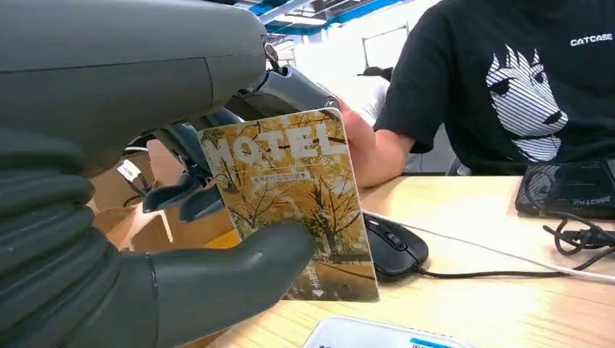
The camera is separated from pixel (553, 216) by 254 mm.
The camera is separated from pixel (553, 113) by 519 mm.
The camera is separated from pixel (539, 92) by 520 mm.
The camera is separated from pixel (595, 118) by 508 mm.
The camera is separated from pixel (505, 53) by 523 mm.
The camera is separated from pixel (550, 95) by 519 mm.
